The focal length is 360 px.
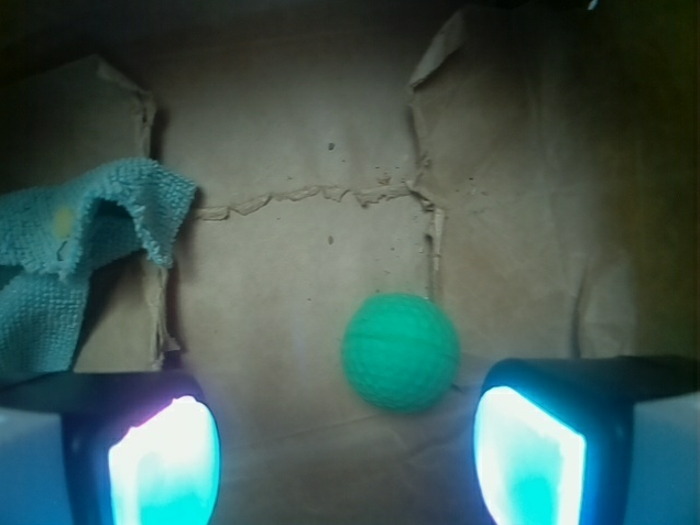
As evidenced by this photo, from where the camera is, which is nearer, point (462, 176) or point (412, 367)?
point (412, 367)

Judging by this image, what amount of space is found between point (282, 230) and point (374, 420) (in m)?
0.084

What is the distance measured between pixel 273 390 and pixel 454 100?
0.132 metres

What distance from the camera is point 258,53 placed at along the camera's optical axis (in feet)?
0.451

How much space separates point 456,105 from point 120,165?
0.121 m

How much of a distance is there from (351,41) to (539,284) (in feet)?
0.407

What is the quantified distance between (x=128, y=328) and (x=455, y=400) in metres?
0.129

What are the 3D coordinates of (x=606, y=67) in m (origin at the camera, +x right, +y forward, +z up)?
(0.094, 0.126, 0.071)

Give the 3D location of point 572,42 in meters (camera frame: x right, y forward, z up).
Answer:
(0.084, 0.132, 0.083)

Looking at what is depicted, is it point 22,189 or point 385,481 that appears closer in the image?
point 22,189

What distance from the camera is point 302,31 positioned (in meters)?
0.139

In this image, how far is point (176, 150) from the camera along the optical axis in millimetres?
134

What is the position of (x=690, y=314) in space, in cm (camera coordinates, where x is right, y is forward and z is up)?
(11.1, 11.1, -1.7)

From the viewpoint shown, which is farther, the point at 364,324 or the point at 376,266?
the point at 376,266

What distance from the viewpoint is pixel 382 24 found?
0.142m

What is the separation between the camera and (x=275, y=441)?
138 mm

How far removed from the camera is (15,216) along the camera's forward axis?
0.341ft

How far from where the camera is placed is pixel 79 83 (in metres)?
0.115

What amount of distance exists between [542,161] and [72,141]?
0.183 metres

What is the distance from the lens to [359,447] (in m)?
0.142

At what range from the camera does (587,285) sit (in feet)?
0.476
